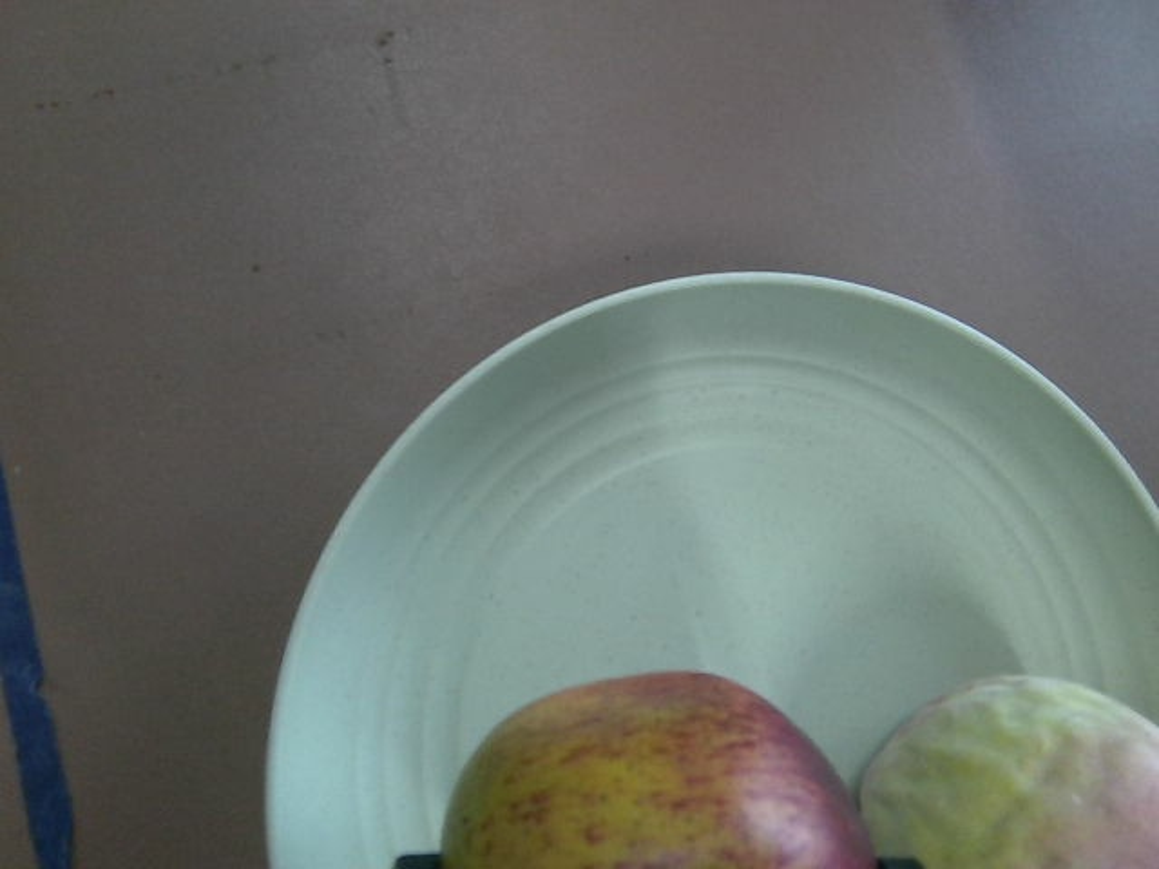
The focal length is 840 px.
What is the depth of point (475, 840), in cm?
14.0
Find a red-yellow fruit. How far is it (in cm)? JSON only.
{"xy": [652, 781], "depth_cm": 13.5}
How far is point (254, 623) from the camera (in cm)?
21.2
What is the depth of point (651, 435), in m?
0.22
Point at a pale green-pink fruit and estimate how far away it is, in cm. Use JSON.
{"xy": [1015, 781], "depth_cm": 16.6}
